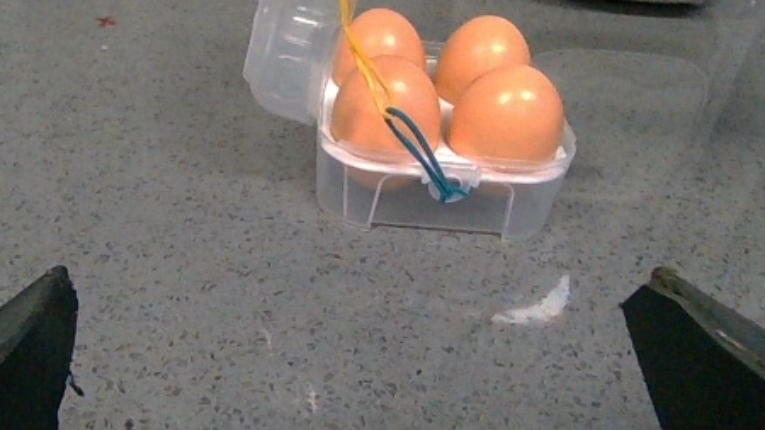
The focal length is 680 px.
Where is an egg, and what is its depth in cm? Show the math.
Location: (509, 113)
Edge pixels: (451, 117), (563, 117)
Apparent size = 563 - 451 = 112 px
Real size ~ 4.1 cm
Distance = focal length * real size / apparent size = 680 * 4.1 / 112 = 24.9 cm
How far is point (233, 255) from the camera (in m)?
0.250
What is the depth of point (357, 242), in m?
0.261
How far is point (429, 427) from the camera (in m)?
0.193
